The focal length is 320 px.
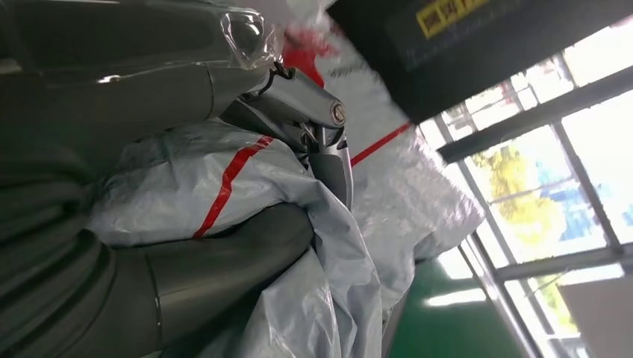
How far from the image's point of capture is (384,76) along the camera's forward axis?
0.311m

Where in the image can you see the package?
(225,175)
